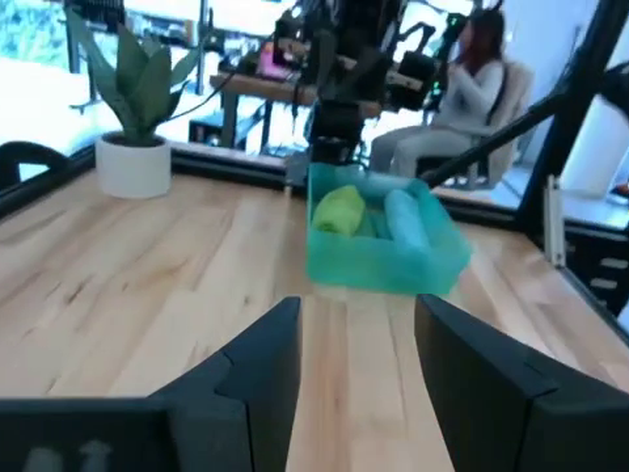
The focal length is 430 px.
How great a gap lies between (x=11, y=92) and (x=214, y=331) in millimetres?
4272

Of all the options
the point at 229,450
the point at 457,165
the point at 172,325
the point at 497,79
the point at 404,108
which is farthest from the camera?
the point at 497,79

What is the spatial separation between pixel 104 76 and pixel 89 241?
0.725 ft

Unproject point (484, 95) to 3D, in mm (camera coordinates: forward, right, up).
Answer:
(2171, 871, 723)

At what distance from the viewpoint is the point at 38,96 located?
3.67 meters

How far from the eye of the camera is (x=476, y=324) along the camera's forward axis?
0.09 metres

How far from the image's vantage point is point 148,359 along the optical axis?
32.9 centimetres

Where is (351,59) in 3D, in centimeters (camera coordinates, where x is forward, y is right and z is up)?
(48.3, 4.2, 20.0)

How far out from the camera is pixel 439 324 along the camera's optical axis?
0.09m

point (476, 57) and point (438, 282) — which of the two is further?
point (476, 57)

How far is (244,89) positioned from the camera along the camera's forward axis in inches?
67.98

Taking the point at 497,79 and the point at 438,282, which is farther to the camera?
the point at 497,79

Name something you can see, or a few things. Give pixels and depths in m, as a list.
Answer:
- blue roll (408,219): 0.561 m
- green roll (338,210): 0.535 m
- seated person (477,79): 2.195 m
- basket (381,266): 0.463 m

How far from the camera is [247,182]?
714 millimetres

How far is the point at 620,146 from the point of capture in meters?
3.58

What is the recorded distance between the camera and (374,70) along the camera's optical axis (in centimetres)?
46.0

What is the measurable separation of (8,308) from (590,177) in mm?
4361

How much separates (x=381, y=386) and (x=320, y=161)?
1.374 feet
